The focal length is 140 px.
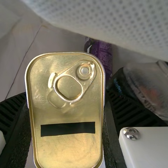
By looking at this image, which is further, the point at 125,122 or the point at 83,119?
the point at 83,119

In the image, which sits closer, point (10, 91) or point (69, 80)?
point (69, 80)

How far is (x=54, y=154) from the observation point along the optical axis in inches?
3.91

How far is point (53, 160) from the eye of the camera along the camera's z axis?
10.0 centimetres

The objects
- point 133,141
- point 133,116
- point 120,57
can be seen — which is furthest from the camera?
point 120,57

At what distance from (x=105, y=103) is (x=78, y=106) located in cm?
1.9

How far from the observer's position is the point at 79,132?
3.92 inches

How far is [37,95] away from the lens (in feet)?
0.309

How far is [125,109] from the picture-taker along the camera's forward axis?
0.290 feet

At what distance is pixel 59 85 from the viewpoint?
94mm

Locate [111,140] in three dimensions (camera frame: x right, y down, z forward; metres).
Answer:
(0.014, 0.029, 0.070)

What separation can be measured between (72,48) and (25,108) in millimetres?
242

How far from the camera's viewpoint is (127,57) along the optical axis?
0.282 meters

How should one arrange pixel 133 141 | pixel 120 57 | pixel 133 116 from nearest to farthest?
pixel 133 141
pixel 133 116
pixel 120 57

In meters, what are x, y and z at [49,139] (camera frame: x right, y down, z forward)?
(-0.025, 0.040, 0.098)

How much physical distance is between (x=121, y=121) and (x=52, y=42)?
0.976 ft

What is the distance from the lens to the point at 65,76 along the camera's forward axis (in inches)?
3.70

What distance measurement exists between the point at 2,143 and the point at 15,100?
41 mm

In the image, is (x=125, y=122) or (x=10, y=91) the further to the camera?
(x=10, y=91)

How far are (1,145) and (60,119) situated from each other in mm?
42

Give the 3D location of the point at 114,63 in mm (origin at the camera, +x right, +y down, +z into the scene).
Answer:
(62, -41, 280)

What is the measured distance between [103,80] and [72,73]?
22 mm

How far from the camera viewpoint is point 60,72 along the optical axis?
9.3 cm
